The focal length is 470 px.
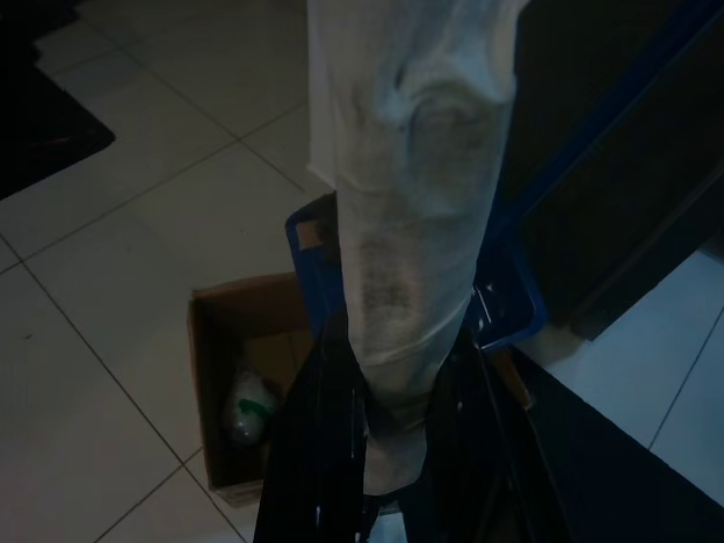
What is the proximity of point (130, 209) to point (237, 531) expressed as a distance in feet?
2.07

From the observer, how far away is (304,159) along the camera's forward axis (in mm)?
1028

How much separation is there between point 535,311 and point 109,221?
2.634ft

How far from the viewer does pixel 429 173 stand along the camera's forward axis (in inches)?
2.33

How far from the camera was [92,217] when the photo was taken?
90.0cm

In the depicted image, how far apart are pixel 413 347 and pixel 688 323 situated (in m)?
1.01

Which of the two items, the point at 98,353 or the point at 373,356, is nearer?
the point at 373,356

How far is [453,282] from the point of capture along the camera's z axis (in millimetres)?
63

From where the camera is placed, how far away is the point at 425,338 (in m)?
0.07

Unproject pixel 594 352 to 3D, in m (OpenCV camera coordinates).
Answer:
(0.416, 0.145, 0.819)

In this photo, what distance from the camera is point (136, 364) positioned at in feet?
2.52

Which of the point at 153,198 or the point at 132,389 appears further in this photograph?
the point at 153,198

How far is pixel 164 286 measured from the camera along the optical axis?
0.84 m

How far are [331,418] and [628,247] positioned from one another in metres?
0.69

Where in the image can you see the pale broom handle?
[402,202]

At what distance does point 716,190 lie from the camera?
0.53 m

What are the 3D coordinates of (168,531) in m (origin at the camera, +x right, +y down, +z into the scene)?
(-0.276, 0.373, 0.650)

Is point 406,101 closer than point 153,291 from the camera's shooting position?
Yes
